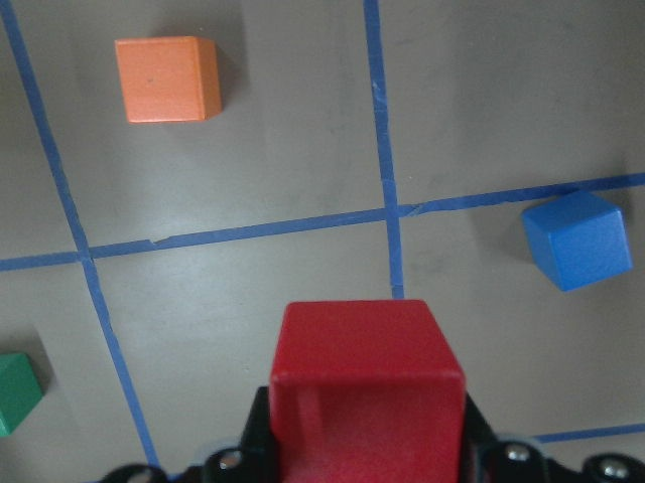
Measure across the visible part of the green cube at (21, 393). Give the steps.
Real size ≈ 5.6 cm
Endpoints: (21, 353), (21, 422)
Size in the image = 422 − 353 = 69 px
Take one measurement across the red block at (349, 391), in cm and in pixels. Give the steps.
Real size ≈ 5.0 cm
Endpoints: (270, 391), (465, 391)
Size in the image = 465 − 270 = 195 px
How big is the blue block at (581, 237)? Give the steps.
Real size ≈ 6.5 cm
Endpoints: (532, 254), (623, 224)
Size in the image = √((623 − 532)² + (254 − 224)²) = 96 px
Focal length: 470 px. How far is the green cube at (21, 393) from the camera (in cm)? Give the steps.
Distance from the camera = focal length × real size / size in the image = 470 × 5.6 / 69 = 38.1 cm
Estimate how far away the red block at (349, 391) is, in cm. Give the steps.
Distance from the camera = focal length × real size / size in the image = 470 × 5.0 / 195 = 12.1 cm
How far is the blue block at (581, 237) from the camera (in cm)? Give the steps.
Distance from the camera = focal length × real size / size in the image = 470 × 6.5 / 96 = 31.8 cm
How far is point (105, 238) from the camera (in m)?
0.368
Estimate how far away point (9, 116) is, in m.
0.336
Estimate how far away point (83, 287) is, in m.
0.383
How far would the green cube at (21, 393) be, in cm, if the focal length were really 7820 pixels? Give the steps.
Distance from the camera = focal length × real size / size in the image = 7820 × 5.6 / 69 = 634.7 cm
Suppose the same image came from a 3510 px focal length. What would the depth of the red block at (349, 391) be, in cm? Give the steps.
Distance from the camera = focal length × real size / size in the image = 3510 × 5.0 / 195 = 90.0 cm
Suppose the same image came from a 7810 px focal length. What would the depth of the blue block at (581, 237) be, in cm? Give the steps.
Distance from the camera = focal length × real size / size in the image = 7810 × 6.5 / 96 = 528.8 cm
